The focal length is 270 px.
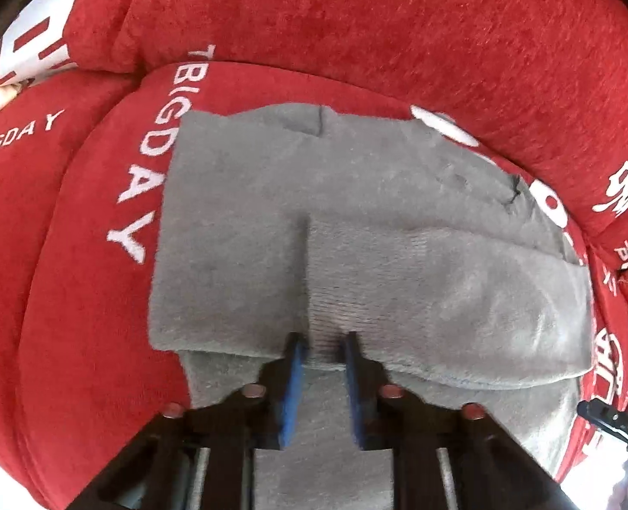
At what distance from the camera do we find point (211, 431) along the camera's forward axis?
59 mm

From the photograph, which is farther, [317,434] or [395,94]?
[395,94]

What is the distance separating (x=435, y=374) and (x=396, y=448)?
0.091 m

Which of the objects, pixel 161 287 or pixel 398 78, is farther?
pixel 398 78

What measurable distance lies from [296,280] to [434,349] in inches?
3.50

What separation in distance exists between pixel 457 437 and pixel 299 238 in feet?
0.387

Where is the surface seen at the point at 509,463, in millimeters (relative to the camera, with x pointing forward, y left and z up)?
(40, -52, -55)

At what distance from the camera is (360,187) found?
0.170m

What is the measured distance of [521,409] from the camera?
0.144 meters

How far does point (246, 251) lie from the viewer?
5.28 inches

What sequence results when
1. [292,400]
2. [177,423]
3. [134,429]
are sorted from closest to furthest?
1. [177,423]
2. [292,400]
3. [134,429]

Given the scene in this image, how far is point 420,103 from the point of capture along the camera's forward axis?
0.219 metres

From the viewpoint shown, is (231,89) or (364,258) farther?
(231,89)

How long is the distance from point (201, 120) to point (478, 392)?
265 millimetres

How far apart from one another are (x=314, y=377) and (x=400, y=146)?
7.11 inches

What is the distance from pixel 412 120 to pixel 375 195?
4.37 inches

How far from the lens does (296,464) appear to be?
4.22 inches

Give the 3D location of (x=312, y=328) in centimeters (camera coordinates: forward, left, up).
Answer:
(12.4, 0.1, -3.5)

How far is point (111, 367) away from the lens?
0.115 m

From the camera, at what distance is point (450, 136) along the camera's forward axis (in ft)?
0.773

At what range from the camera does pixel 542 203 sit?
0.255 m

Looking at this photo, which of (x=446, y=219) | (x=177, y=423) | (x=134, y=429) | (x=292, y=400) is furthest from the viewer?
(x=446, y=219)

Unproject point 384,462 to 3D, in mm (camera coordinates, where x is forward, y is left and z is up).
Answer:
(114, -40, -117)
